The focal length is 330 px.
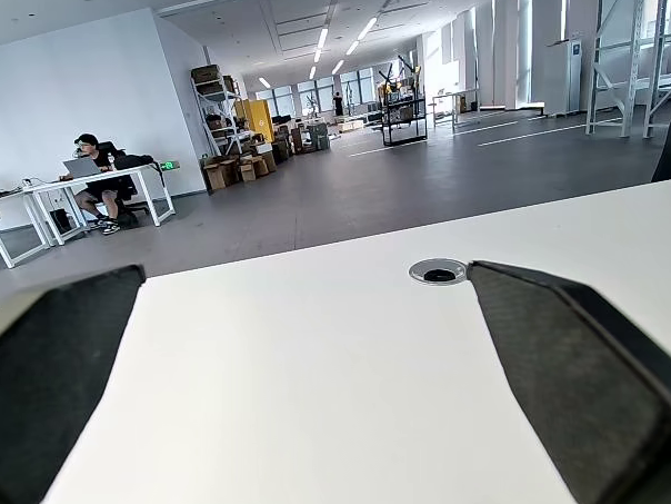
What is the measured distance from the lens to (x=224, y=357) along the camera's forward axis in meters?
0.307

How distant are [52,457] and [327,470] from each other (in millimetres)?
163

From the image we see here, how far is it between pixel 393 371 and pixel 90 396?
0.214 m

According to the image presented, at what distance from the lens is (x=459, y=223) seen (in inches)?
21.31

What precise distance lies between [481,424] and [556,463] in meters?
0.157

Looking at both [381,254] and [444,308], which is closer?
[444,308]

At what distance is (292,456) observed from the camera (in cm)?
19.8

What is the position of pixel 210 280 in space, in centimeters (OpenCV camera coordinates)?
(-18.4, 4.3, 48.9)

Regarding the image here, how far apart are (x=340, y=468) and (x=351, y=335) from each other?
13.0 cm

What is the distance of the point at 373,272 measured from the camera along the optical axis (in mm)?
424

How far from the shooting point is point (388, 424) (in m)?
0.208

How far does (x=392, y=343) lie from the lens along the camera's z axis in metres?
0.285

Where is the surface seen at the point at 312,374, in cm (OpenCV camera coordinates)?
(-1.8, 9.8, 26.5)

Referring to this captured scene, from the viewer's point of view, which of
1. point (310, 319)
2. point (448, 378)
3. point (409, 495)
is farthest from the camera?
point (310, 319)

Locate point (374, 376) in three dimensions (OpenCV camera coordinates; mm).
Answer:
(30, 94, 250)

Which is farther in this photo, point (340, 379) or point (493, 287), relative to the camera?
point (340, 379)

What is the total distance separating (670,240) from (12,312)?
0.527 meters

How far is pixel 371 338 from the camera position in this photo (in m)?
0.296

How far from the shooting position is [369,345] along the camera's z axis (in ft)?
0.942

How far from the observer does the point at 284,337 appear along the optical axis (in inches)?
12.65

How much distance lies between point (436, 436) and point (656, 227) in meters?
0.410

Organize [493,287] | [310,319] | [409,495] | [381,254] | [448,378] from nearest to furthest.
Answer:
[493,287]
[409,495]
[448,378]
[310,319]
[381,254]

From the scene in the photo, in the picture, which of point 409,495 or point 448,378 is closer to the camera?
point 409,495
